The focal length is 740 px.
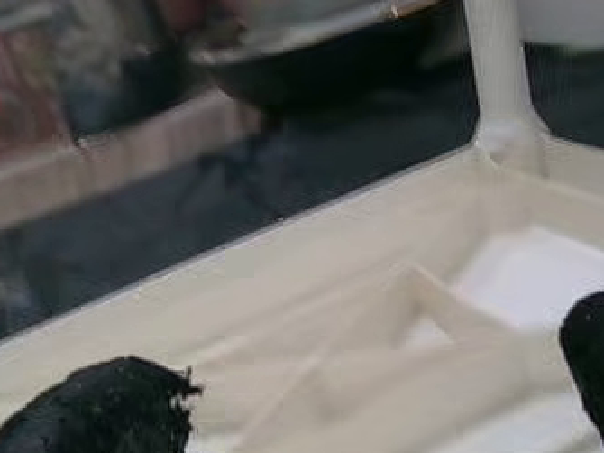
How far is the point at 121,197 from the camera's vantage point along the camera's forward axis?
824 millimetres

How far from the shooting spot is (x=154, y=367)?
0.094 metres

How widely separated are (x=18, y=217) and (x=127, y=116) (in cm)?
22.4

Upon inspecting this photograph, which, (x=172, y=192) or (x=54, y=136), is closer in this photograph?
(x=172, y=192)

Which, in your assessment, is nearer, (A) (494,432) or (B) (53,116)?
(A) (494,432)

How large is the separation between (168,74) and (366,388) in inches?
38.09

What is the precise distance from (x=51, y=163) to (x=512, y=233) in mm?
857

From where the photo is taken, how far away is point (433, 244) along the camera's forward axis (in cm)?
45.9

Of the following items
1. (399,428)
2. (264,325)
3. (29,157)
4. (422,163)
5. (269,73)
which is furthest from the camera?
(29,157)

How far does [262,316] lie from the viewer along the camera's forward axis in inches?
17.73

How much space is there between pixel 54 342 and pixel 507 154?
0.325m

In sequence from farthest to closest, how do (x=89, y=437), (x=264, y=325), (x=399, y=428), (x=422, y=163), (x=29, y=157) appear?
(x=29, y=157) > (x=422, y=163) > (x=264, y=325) > (x=399, y=428) > (x=89, y=437)

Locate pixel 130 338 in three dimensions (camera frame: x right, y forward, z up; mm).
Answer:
(-104, 456, -69)

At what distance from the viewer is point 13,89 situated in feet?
3.742

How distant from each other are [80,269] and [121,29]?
62.6 cm

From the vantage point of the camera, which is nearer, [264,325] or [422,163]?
[264,325]

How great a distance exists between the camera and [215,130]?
1.220m

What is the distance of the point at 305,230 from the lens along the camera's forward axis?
50.1 cm

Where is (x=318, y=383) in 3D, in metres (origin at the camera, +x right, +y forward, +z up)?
(0.007, 0.335, -0.072)

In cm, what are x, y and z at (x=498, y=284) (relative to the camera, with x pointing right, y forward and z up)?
(11.2, 41.8, -3.3)

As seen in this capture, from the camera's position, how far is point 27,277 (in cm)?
67.9

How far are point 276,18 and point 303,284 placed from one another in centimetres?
58.4

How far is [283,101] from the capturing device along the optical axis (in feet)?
3.103
